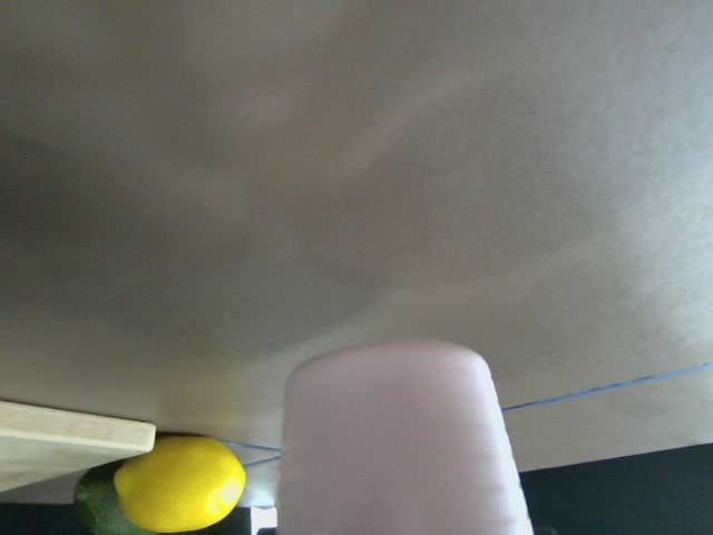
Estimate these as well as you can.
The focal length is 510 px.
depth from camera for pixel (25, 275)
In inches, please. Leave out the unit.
6.9
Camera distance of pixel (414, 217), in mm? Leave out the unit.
162
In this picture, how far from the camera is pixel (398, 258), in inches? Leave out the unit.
7.1
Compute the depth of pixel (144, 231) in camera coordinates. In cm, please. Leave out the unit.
15.9
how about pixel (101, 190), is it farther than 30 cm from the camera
No.
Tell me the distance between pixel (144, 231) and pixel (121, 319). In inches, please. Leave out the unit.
2.5
